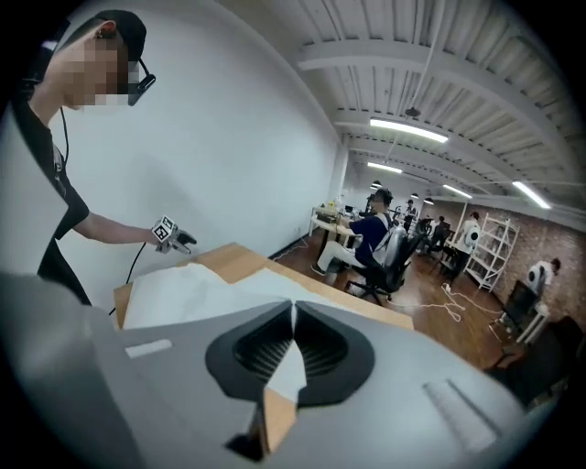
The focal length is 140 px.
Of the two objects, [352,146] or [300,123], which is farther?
[352,146]

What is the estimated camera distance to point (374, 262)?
4.495 feet

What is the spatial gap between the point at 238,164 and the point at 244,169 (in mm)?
80

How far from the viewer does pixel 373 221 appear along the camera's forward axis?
135.3 cm

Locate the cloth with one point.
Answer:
[291, 362]

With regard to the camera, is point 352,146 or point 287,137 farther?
point 352,146

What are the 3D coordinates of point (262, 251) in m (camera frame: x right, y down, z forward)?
(-0.456, 0.255, 2.008)

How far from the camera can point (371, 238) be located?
1398 millimetres

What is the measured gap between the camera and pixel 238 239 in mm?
1517

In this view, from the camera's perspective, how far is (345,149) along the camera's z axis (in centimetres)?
367.5

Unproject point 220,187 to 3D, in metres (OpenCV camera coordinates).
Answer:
(-0.649, -0.418, 1.114)

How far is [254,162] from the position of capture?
4.427 feet

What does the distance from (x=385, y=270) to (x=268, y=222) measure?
1.577 m

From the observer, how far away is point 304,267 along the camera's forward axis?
7.354 ft

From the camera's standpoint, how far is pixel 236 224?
142.8 cm

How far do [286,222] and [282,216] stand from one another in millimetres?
198

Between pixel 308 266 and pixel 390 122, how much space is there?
261.0 centimetres
